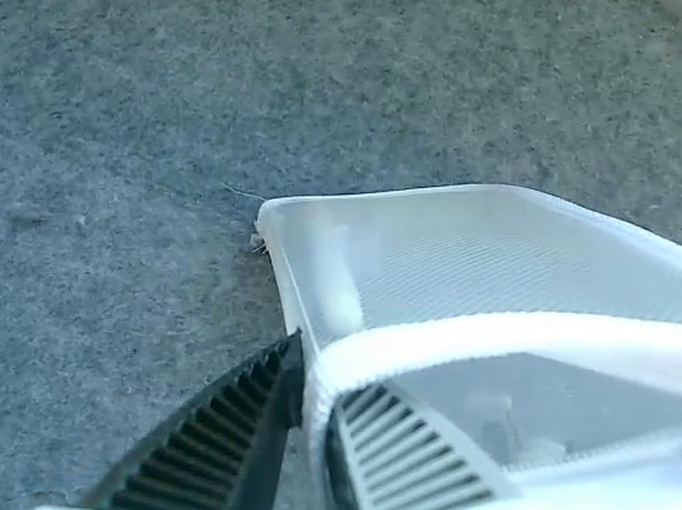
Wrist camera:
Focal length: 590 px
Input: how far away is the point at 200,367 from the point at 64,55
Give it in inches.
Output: Close to 7.4in.
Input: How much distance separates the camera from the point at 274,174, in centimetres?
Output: Around 31.5cm.
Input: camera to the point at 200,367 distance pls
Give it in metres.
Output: Maybe 0.285m.
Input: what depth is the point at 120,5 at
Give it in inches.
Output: About 13.0in from the camera.
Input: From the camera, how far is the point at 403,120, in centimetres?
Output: 33.1cm.
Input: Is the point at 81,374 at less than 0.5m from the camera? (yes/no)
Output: Yes
